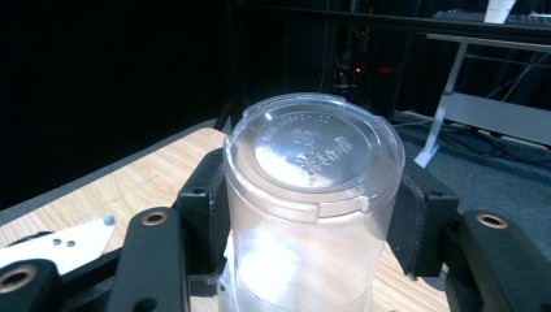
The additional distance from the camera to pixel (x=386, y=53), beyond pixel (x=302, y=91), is 0.27m.
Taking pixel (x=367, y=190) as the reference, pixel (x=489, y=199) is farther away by 1.28m.
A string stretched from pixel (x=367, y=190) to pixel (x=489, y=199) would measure 1.64m.
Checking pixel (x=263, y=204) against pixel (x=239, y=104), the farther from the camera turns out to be pixel (x=239, y=104).
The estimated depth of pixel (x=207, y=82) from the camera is 1.36m.
